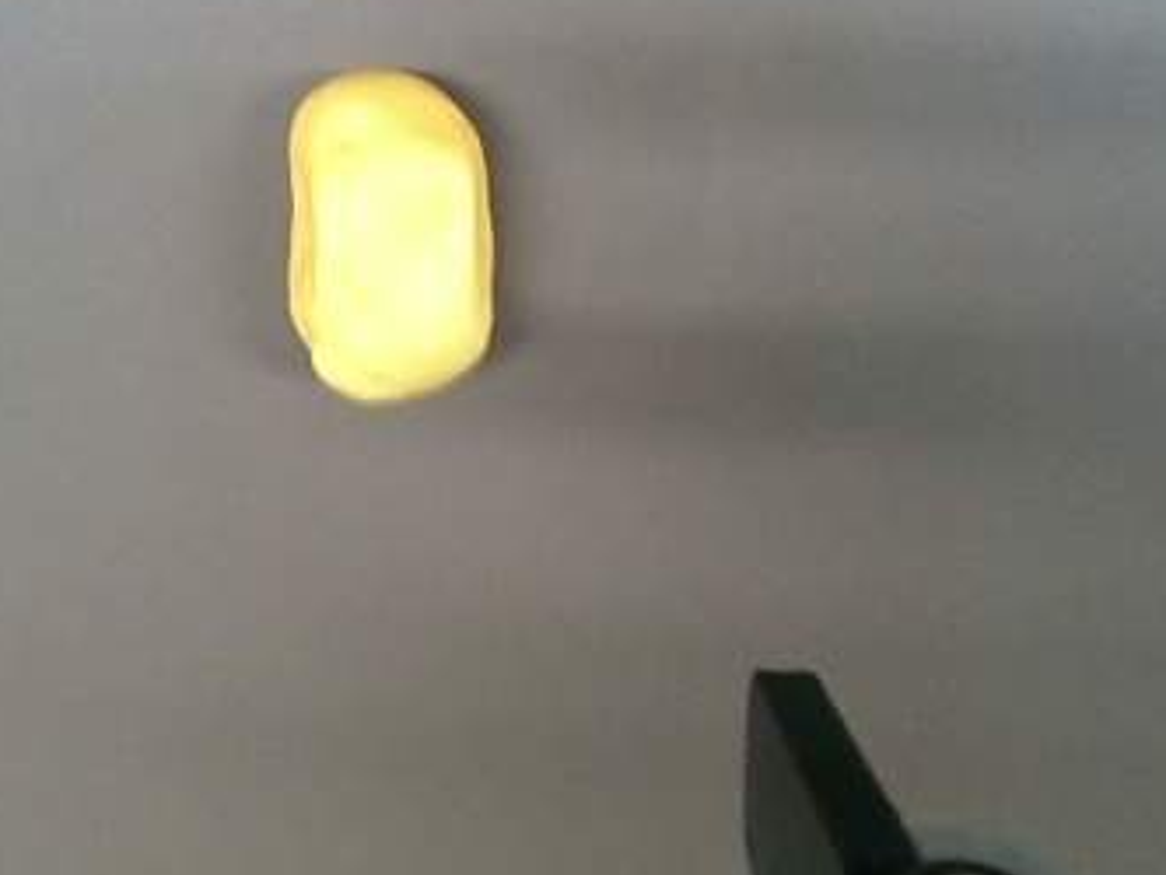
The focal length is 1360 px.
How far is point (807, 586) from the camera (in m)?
0.41
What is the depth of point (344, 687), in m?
0.43
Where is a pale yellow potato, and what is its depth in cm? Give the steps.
Position in the image: (390, 162)
Endpoints: (392, 71), (392, 400)
Apparent size = 400 − 71 = 329 px
Real size ≈ 8.6 cm
Distance = focal length × real size / apparent size = 1360 × 8.6 / 329 = 35.6 cm
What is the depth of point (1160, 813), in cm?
42.4
